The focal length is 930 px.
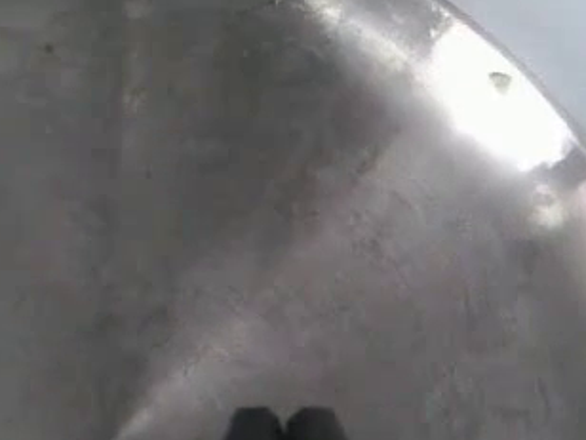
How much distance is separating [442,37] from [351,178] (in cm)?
4.5

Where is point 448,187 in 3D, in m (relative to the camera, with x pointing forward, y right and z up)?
(0.222, 0.037, 0.008)

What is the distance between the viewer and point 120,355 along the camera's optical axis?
0.195m

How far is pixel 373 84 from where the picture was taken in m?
0.225

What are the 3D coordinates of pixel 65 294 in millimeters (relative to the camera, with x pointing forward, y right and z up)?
(198, -48, -16)

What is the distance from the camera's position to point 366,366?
20.6cm

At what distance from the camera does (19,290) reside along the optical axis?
0.196 meters

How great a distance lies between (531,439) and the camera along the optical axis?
20.7 cm

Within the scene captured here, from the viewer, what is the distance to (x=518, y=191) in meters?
0.222

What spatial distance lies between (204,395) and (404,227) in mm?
61

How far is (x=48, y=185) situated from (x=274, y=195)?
5.1 centimetres

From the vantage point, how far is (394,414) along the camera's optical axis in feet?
0.669

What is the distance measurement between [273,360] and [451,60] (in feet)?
0.285

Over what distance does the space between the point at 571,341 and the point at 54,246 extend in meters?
0.117

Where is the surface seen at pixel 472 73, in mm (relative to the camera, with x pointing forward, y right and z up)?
(231, 44, 36)

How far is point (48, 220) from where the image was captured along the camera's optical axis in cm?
20.3

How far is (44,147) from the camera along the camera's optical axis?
0.208 meters
